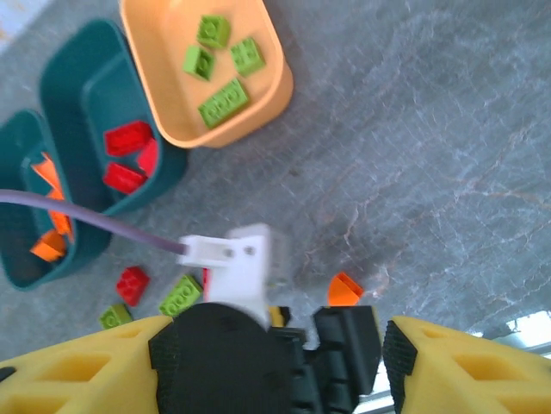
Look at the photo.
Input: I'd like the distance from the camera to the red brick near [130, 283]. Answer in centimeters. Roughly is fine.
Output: ~45 cm
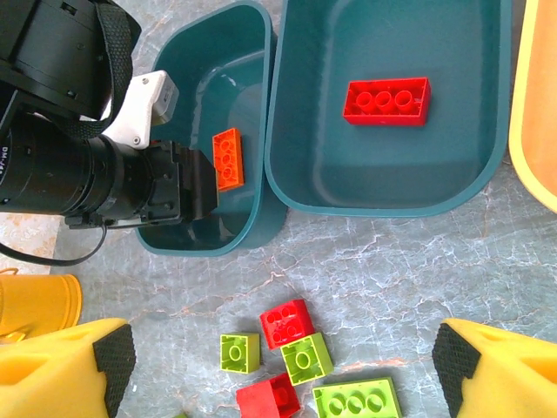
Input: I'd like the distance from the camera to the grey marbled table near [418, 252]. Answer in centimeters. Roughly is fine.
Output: ~26 cm
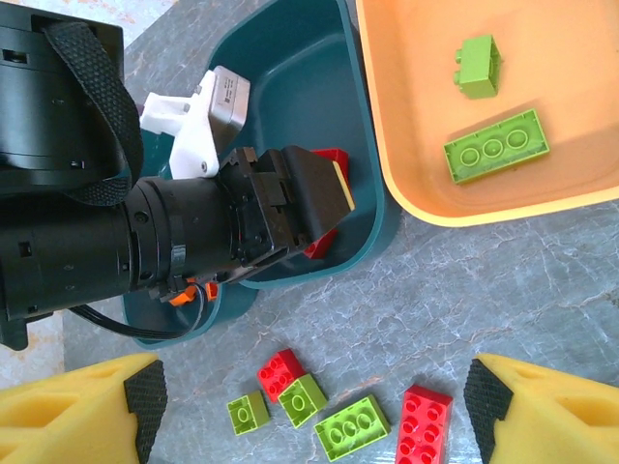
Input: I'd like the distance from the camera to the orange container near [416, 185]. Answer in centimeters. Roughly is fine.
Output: ~27 cm
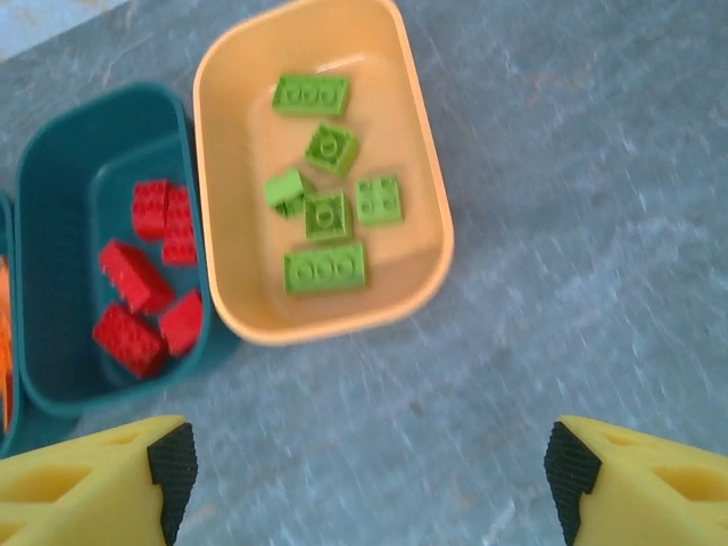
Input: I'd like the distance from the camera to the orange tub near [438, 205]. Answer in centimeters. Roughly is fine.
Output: ~27 cm
